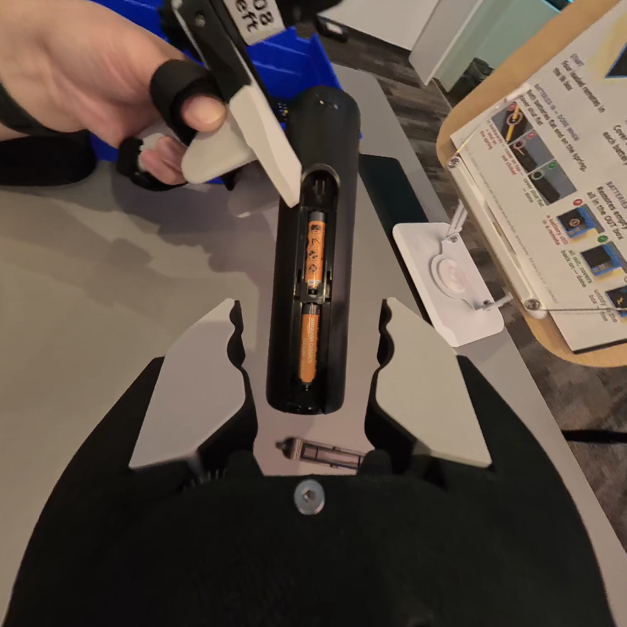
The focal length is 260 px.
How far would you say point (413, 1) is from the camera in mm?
2320

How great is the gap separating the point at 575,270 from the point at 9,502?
1.677 ft

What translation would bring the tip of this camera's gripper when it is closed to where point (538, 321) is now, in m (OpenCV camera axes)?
(0.242, 0.015, 0.136)

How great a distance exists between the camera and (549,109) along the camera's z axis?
27.1 cm

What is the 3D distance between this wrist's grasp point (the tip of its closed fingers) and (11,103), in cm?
22.4

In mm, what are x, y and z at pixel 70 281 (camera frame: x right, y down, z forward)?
(-232, -31, 252)

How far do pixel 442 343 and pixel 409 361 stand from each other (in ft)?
0.060

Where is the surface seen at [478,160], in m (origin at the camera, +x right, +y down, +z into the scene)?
(0.195, -0.181, 0.312)

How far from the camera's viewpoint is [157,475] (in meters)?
0.058

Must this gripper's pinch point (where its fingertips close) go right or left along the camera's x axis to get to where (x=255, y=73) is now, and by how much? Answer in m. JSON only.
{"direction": "left", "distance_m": 0.036}

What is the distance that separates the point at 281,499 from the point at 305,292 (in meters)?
0.098

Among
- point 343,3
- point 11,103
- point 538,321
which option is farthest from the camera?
point 343,3

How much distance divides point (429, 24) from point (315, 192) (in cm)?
370.5

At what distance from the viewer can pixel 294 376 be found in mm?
135

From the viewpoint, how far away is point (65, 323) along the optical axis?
23.8 centimetres

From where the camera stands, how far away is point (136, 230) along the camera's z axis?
293mm

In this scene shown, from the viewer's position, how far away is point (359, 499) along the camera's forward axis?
50mm

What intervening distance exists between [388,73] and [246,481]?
3330mm

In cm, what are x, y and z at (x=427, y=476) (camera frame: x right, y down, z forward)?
(2.7, 3.9, 6.3)

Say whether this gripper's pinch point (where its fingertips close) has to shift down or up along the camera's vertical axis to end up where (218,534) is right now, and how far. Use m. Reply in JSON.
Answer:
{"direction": "down", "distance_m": 0.045}

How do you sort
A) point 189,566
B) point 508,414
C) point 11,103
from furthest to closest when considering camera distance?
point 11,103, point 508,414, point 189,566

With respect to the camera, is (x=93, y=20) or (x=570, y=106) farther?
(x=570, y=106)

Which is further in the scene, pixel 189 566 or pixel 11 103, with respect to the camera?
pixel 11 103

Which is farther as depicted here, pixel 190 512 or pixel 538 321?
pixel 538 321

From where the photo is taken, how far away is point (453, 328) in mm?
410

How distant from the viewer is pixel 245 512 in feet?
0.157

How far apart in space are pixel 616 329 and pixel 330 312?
0.946ft
